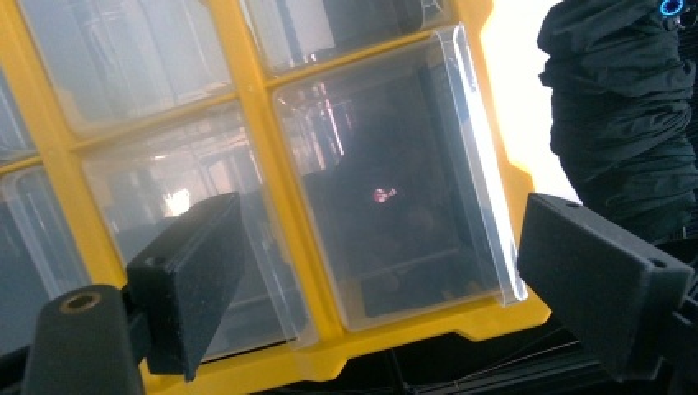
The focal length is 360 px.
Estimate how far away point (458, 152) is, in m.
0.151
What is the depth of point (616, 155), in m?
1.293
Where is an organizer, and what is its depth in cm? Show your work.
Location: (386, 130)
Edges: (367, 59), (430, 308)
Span in the image = √((430 − 367)² + (308 − 59)²) = 257 px
Actual span ≈ 11.4 cm
Distance = focal length × actual span / span in the image = 360 × 11.4 / 257 = 16.0 cm
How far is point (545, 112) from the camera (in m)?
1.507
